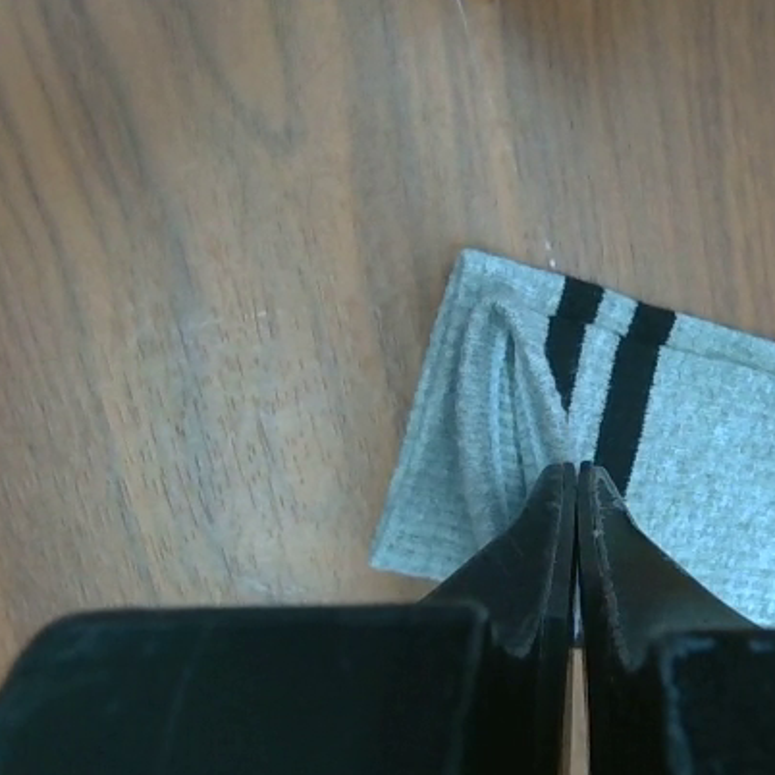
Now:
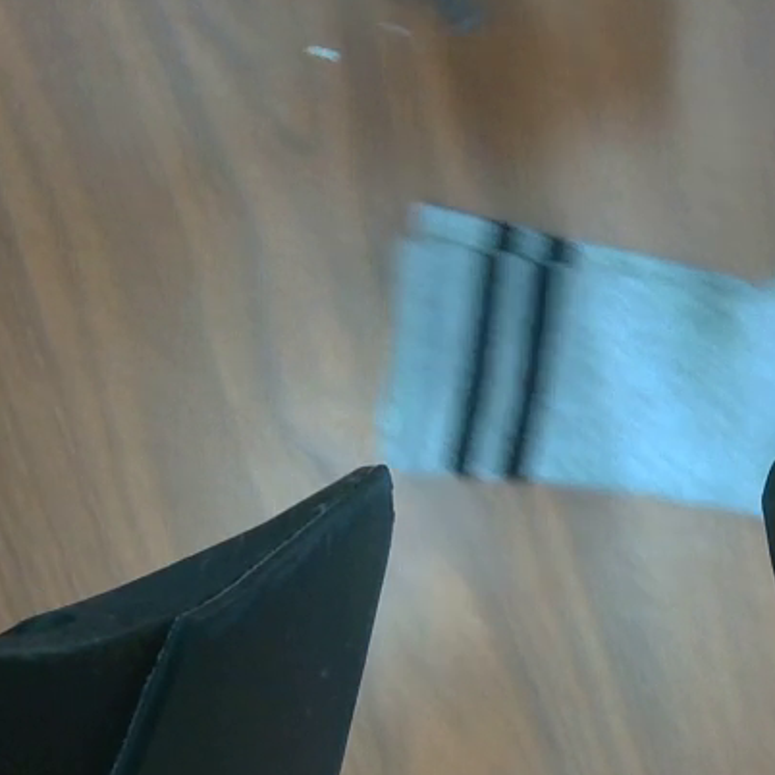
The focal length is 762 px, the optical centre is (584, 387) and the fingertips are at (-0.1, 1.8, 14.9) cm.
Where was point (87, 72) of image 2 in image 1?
out of view
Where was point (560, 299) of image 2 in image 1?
[647, 388]
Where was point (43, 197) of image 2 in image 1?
out of view
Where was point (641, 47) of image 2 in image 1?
out of view
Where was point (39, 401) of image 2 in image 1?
out of view
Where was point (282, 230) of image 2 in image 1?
[231, 264]
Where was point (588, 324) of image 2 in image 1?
[681, 424]
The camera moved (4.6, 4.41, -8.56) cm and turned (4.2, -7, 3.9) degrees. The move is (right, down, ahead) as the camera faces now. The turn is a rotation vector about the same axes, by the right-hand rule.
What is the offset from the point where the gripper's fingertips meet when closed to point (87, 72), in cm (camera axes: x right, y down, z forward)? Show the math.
Match in image 1: out of view, so can't triangulate
Depth: about 25.0 cm
Right of the camera: about -16.6 cm
Down from the camera: about -10.5 cm
Offset = (right, down, depth) - fingertips = (-16.6, -10.5, 25.0) - (-0.1, 1.8, 14.9) = (-16.5, -12.3, 10.1) cm
If I closed now, would that point be between the fingertips? no
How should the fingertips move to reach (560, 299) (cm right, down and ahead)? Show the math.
Match in image 1: (647, 388)
Lens distortion: small
Without the rotation = (647, 388) rotated by (-4.2, 7, -3.9) degrees = (744, 437)
Parallax in x = 744 - 560 = 184 px
Pixels from centre = 744 - 584 = 160 px
Depth = (focal length * move right - pixels from centre * move ahead) / parallax = (762 * 4.6 - 160 * (-8.56)) / 184 = (3505.2 - (-1369.6)) / 184 = 4874.8 / 184 = 26.5 cm
Right of the camera = (x - centre x) * depth / focal length = (560 - 584) * 26.5 / 762 = -0.8 cm
Down from the camera = (y - centre y) * depth / focal length = (299 - 387) * 26.5 / 762 = -3.1 cm
Offset = (right, down, depth) - fingertips = (-0.8, -3.1, 26.5) - (-0.1, 1.8, 14.9) = (-0.7, -4.9, 11.6) cm
If I closed now, would that point be between the fingertips? no
